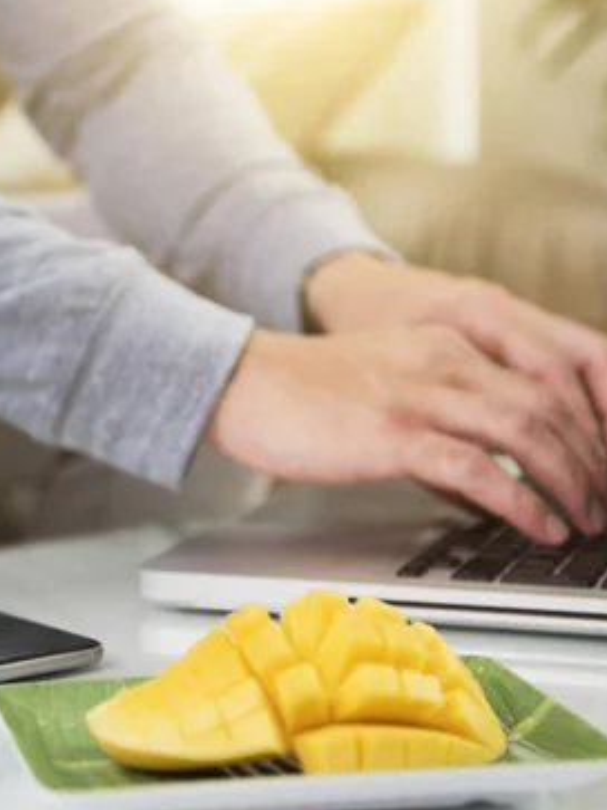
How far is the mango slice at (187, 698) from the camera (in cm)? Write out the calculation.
Edges: (109, 756), (247, 665)
True size ≈ 4.6 cm
Apparent size = √((247 - 109)² + (756 - 665)²) = 165 px
Focal length ≈ 1780 px
Distance = focal length · true size / apparent size = 1780 · 4.6 / 165 = 49.6 cm
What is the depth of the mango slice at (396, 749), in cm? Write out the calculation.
Edges: (296, 762), (501, 750)
True size ≈ 5.6 cm
Apparent size = √((501 - 296)² + (762 - 750)²) = 205 px
Distance = focal length · true size / apparent size = 1780 · 5.6 / 205 = 48.6 cm
